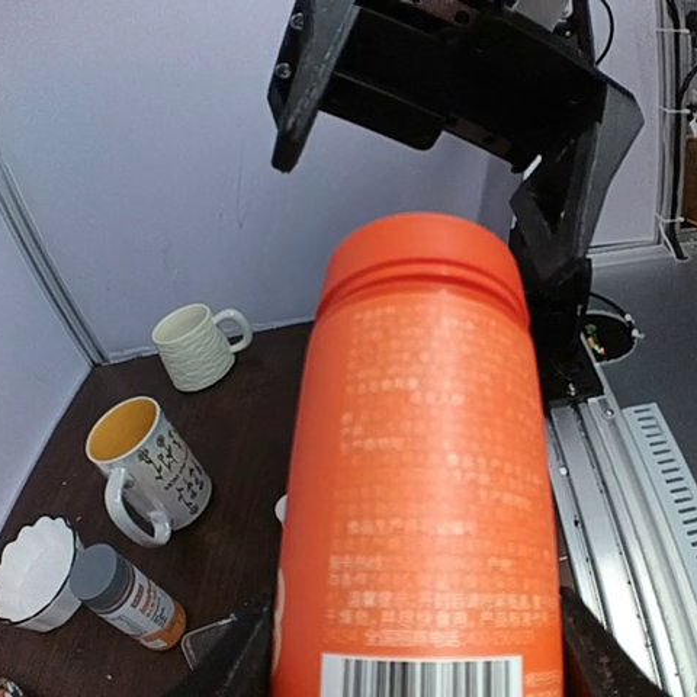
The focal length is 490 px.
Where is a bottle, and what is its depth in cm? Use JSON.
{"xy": [418, 569], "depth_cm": 6.3}
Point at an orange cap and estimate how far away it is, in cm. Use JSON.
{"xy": [413, 246], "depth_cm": 9.7}
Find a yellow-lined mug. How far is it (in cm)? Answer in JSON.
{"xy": [134, 461], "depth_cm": 38.1}
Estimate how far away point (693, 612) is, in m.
0.293
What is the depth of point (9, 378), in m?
0.586
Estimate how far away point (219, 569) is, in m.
0.408
